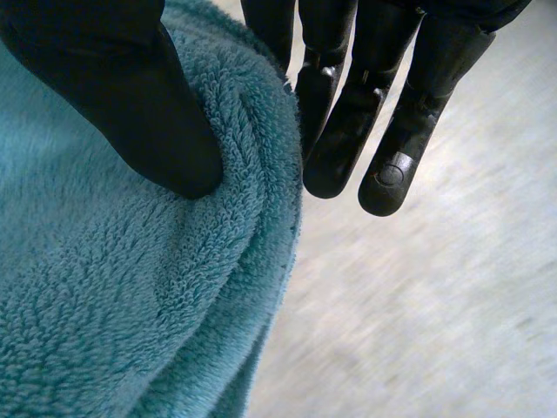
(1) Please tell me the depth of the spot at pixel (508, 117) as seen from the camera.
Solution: It's roughly 714 millimetres from the lens.
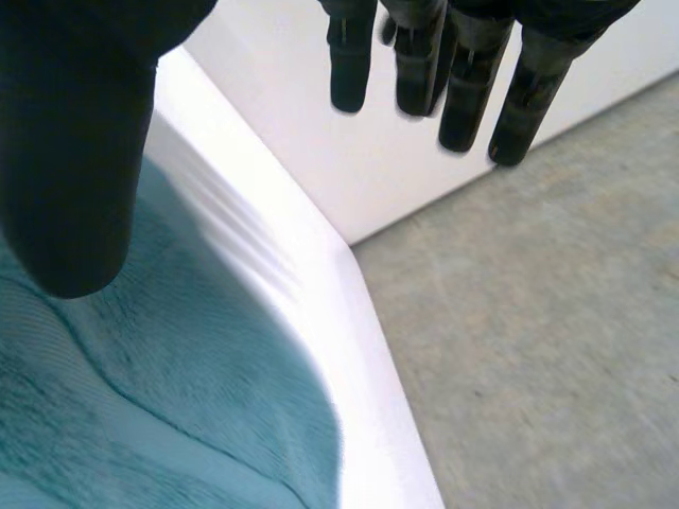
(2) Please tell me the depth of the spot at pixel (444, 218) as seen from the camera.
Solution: It's roughly 780 millimetres from the lens.
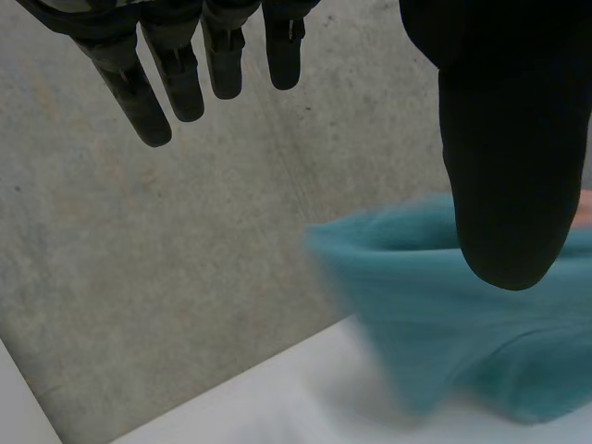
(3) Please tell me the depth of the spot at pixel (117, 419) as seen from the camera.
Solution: It's roughly 652 millimetres from the lens.
